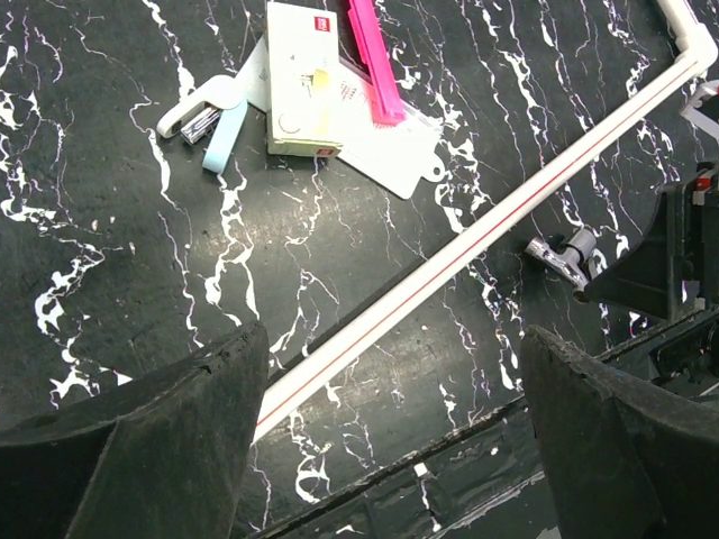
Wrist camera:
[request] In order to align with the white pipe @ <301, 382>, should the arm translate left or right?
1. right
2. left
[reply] 2.
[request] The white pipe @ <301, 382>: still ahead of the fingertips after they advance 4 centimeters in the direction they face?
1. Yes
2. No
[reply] 1.
